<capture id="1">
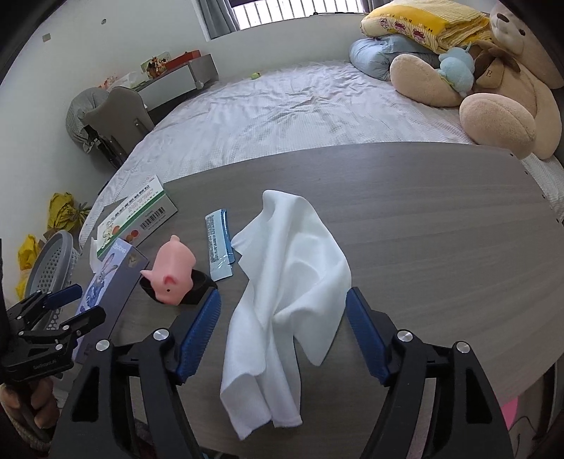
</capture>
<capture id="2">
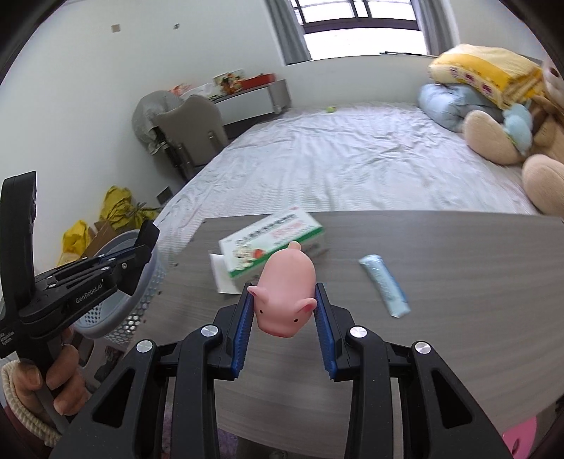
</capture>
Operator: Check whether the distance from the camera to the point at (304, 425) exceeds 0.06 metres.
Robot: Yes
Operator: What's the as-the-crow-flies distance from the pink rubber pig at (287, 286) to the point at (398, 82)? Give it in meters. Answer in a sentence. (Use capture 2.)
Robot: Between the pink rubber pig at (287, 286) and the point at (398, 82), the distance is 1.757 metres.
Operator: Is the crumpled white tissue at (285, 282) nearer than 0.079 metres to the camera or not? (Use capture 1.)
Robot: No
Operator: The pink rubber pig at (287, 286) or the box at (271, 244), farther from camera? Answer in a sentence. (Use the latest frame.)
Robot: Of the pink rubber pig at (287, 286) and the box at (271, 244), the more remote from the camera is the box.
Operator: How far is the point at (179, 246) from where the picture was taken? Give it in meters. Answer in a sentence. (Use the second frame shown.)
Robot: The camera is separated from the point at (179, 246) by 0.547 metres.
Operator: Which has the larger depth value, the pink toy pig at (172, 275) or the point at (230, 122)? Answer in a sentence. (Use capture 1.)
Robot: Checking the pink toy pig at (172, 275) against the point at (230, 122), the farther from the camera turns out to be the point at (230, 122).
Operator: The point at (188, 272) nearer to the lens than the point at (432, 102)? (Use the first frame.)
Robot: Yes
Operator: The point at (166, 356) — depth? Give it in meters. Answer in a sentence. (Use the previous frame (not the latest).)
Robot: In camera coordinates, the point at (166, 356) has a depth of 0.063 metres.
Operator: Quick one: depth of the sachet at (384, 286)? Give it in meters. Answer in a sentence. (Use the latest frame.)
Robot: The distance between the lens and the sachet at (384, 286) is 0.210 metres.
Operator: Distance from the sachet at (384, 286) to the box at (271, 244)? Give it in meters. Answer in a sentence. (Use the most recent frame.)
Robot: The box at (271, 244) and the sachet at (384, 286) are 0.140 metres apart.
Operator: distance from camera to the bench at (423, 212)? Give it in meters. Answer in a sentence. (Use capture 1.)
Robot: Along the camera's viewing axis, the bench at (423, 212) is 0.169 metres out.
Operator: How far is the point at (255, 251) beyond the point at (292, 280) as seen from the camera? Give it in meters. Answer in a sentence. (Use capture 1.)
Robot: Seen from the camera, the point at (255, 251) lies further off than the point at (292, 280) by about 0.036 metres.
